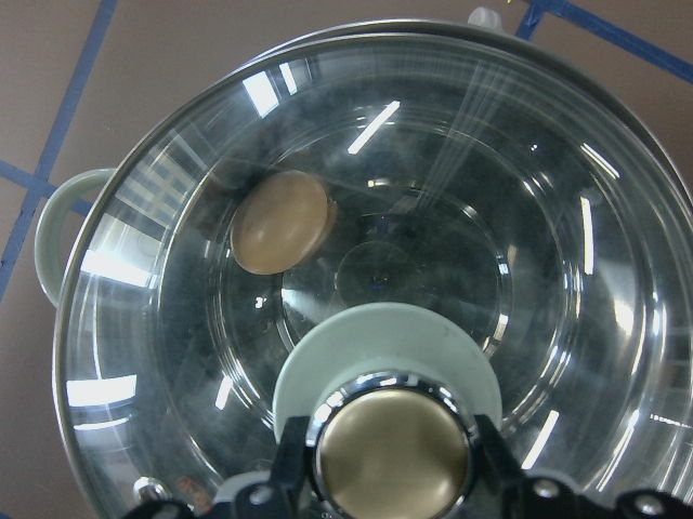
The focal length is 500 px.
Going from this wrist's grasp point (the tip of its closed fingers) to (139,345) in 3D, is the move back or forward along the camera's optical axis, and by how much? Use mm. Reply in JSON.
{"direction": "forward", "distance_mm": 43}

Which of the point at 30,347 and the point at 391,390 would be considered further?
the point at 30,347

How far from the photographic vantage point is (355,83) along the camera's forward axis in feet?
0.644

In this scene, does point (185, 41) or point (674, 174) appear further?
point (185, 41)

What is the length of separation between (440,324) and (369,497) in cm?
5.2

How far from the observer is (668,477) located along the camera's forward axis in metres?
0.189

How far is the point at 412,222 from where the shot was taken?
10.53 inches

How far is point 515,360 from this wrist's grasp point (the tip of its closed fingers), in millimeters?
121

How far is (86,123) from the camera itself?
322mm

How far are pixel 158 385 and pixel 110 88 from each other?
0.208 meters

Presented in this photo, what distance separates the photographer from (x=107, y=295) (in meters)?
0.189

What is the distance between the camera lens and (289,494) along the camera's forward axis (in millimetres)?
113

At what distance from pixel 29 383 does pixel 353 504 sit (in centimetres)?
31.0

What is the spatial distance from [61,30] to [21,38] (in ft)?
0.089

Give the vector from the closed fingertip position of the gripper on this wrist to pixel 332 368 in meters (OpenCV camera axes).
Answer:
(-0.017, -0.026, -0.008)

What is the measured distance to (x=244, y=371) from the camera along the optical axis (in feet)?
0.831

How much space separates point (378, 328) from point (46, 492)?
33.9 cm

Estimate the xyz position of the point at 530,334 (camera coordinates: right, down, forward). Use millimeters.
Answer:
(89, 40, 252)

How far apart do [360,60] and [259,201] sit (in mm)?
81

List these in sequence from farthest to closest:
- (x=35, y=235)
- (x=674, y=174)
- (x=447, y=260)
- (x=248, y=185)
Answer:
(x=35, y=235) → (x=447, y=260) → (x=248, y=185) → (x=674, y=174)

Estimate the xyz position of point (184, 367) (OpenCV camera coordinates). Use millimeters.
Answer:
(-75, 49, 222)

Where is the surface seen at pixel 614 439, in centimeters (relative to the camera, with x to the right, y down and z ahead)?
(10.6, 7.5, 20.2)

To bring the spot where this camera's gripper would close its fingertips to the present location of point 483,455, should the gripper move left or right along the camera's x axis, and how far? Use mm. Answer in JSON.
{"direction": "right", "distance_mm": 24}

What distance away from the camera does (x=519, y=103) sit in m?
0.191

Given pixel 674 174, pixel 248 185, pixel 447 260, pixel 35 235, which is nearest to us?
pixel 674 174

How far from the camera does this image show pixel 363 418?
0.438 ft

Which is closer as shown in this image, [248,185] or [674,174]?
[674,174]
